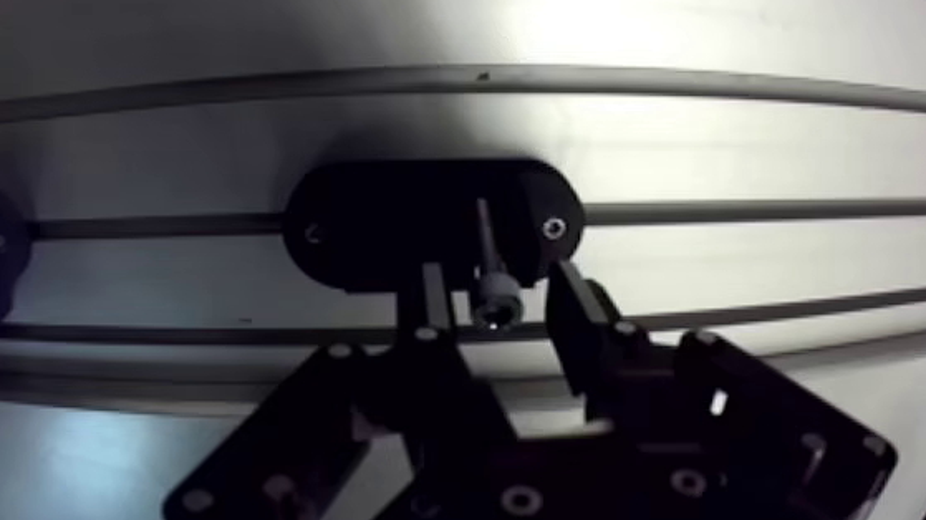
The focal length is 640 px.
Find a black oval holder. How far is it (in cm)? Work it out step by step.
Position in the image: (381, 224)
Edges: (282, 228), (585, 222)
Size in pixels = sqrt((585 - 282)^2 + (228 - 222)^2) = 303 px
Real size: about 10.5 cm
Distance = focal length * real size / size in pixels = 640 * 10.5 / 303 = 22.2 cm
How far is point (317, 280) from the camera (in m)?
0.221
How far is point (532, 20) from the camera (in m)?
0.194
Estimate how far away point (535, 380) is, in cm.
25.5
